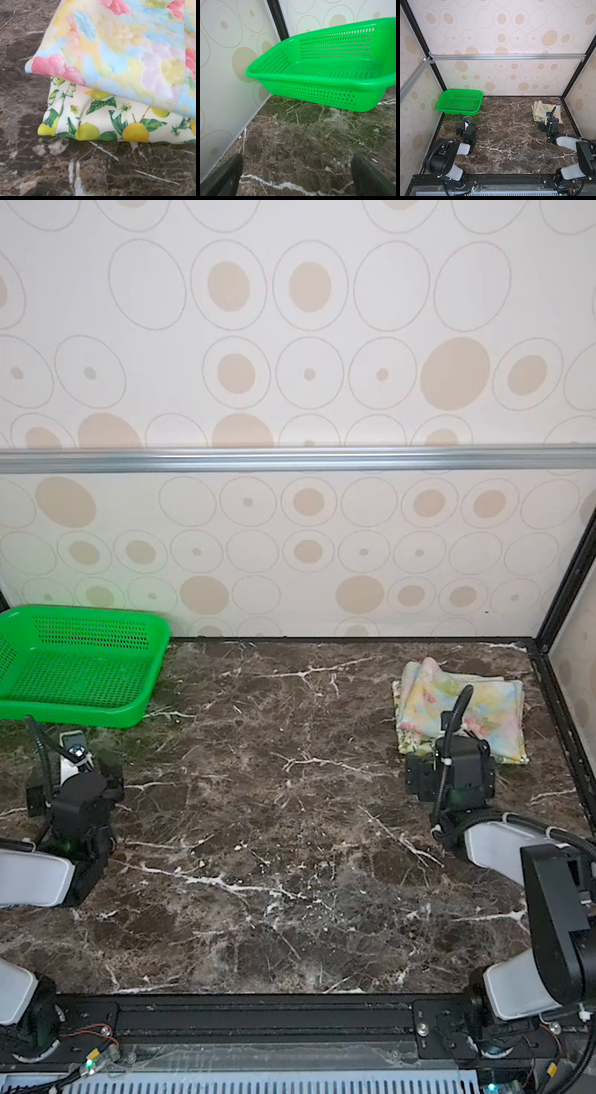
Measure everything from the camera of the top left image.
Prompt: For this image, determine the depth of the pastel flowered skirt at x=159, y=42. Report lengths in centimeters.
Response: Around 14.8 cm

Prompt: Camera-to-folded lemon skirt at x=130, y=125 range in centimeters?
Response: Around 15.5 cm

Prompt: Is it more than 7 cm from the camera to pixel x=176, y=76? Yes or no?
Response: Yes

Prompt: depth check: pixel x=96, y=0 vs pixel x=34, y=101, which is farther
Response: Pixel x=34, y=101

